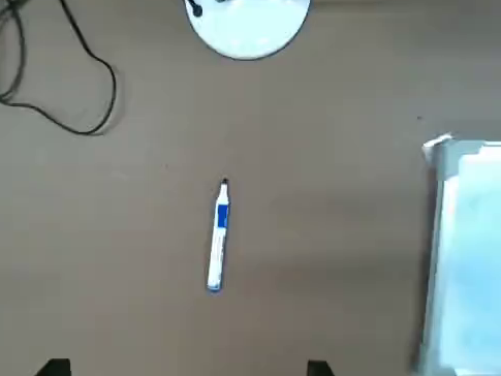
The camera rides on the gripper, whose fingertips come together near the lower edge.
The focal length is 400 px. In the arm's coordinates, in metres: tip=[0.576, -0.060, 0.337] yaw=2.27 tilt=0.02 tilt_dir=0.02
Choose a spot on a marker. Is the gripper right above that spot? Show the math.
Marker: pixel (221, 220)
Spot straight below the gripper: (213, 240)
Error right in the picture: about 0.010 m
Error up in the picture: about 0.023 m
Picture right, in the arm's axes = (cos(yaw), sin(yaw)) = (cos(2.27), sin(2.27)) = (-0.644, 0.765)
Picture up, in the arm's axes = (-sin(yaw), cos(yaw)) = (-0.765, -0.644)
Move = error right * picture right + error up * picture up = 0.010 * (-0.644, 0.765) + 0.023 * (-0.765, -0.644) = (-0.024, -0.007) m
New position = tip + move = (0.576, -0.060) + (-0.024, -0.007) = (0.552, -0.067) m
Distance to move = sqrt((-0.024)^2 + (-0.007)^2) = 0.025 m
Lined up (within 0.02 m)? 0.025 >= 0.02, so no
